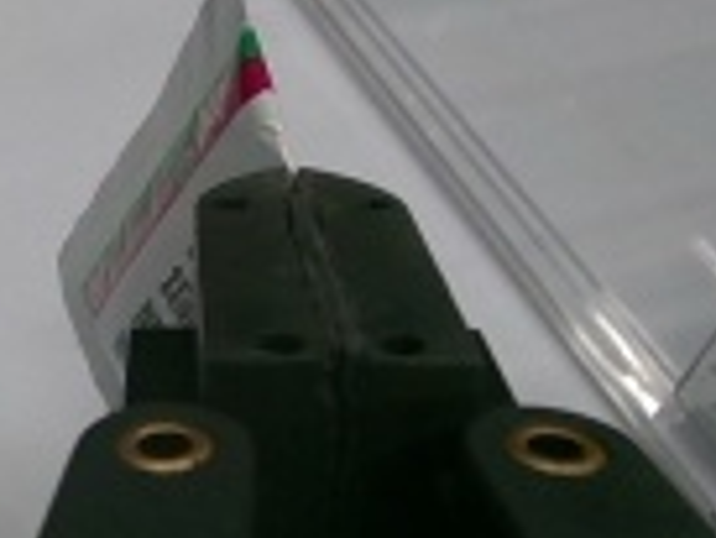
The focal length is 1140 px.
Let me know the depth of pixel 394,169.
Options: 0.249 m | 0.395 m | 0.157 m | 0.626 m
0.249 m
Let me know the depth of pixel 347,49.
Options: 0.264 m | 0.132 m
0.264 m
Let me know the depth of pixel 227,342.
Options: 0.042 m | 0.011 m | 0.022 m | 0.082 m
0.082 m
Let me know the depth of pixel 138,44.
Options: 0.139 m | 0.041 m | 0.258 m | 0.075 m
0.258 m
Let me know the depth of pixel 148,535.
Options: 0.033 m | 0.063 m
0.063 m
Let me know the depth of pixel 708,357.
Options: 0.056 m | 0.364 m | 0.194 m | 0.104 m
0.194 m
